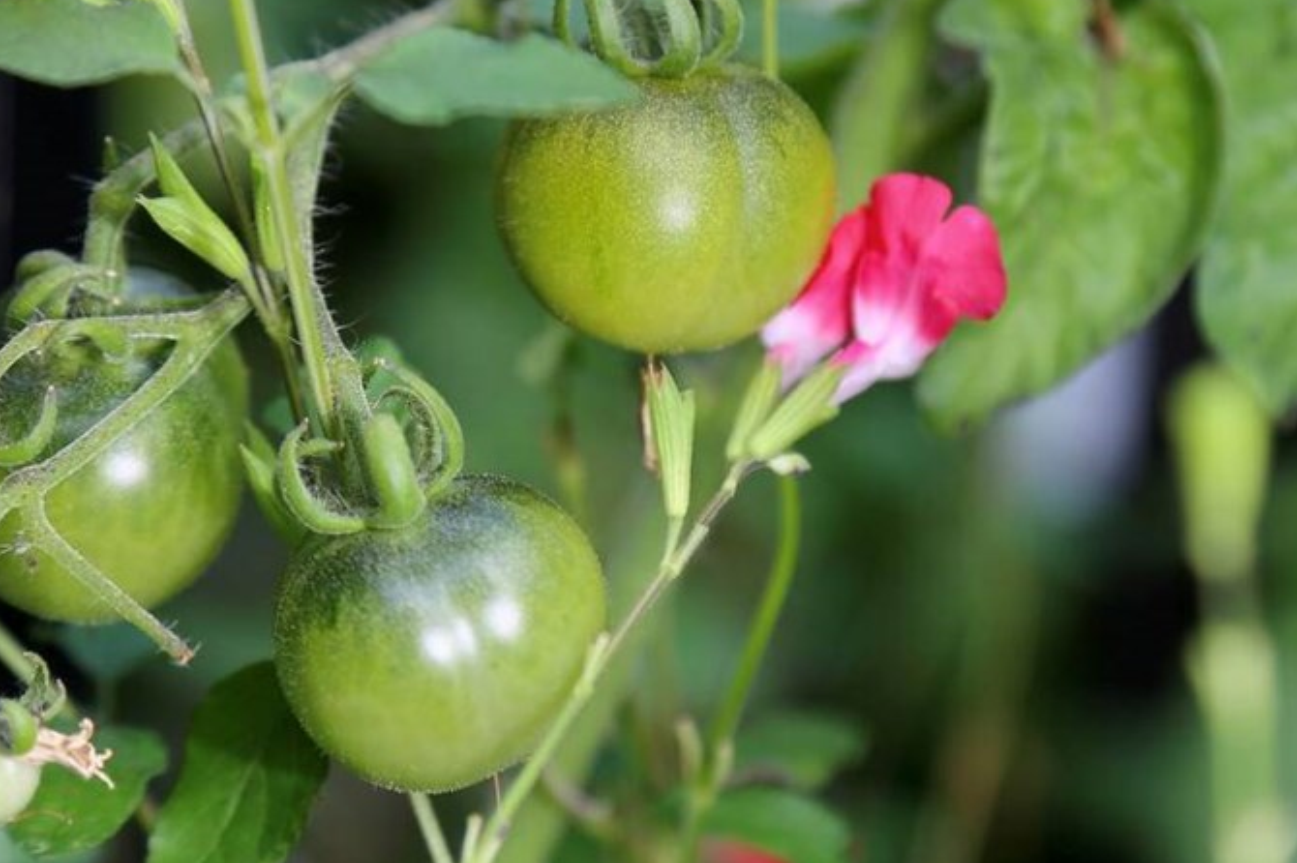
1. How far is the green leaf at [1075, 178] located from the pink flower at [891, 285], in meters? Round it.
0.05m.
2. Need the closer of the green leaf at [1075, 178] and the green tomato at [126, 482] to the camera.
The green tomato.
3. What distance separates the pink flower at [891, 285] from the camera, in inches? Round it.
12in.
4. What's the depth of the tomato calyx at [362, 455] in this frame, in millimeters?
262mm.
